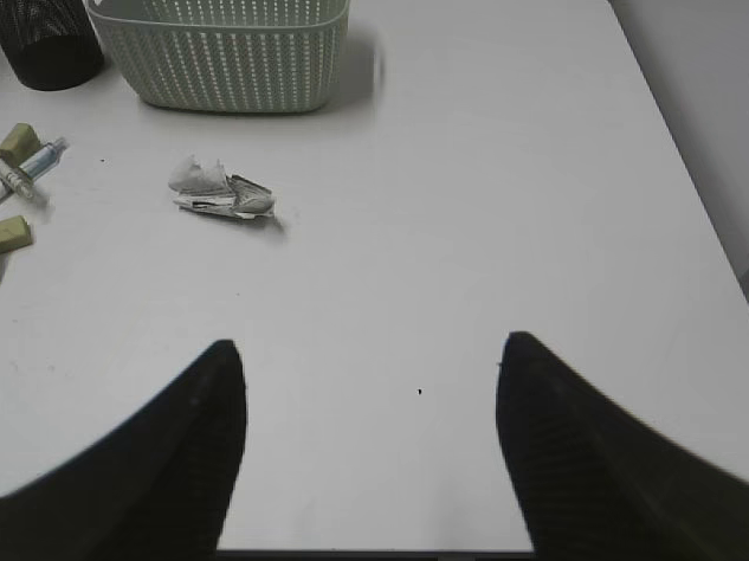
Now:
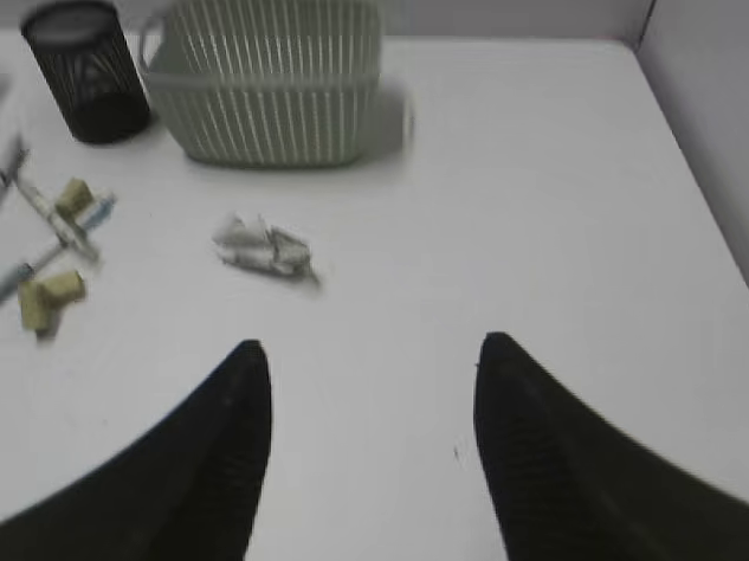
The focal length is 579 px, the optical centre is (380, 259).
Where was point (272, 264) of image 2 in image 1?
[233, 210]
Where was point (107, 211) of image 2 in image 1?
[55, 156]
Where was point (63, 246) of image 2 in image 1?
[8, 192]
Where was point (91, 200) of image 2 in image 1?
[38, 145]
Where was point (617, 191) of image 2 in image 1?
[589, 140]
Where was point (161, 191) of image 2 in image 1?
[114, 136]
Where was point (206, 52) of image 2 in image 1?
out of view
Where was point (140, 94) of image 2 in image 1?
[90, 34]
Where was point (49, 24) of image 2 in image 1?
out of view
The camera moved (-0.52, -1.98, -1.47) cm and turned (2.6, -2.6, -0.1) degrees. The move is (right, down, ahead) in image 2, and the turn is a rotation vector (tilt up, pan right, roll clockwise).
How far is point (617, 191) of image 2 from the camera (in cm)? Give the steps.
In image 1: (589, 140)
Lens distortion: small
Corrected for the turn = (589, 140) rotated by (-2.6, 2.6, 0.1) degrees = (618, 166)
Shift in y = 166 − 191 = -25 px
Pixels from centre = 166 − 259 = -93 px
Depth = (focal length × move down − pixels from centre × move ahead) / shift = (579 × (-1.98) − (-93) × (-1.47)) / (-25) = (-1146.42 − 136.71) / (-25) = -1283.13 / (-25) = 51.3 cm
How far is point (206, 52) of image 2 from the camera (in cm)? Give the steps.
In image 1: out of view, so can't triangulate
Depth ≈ 59.4 cm
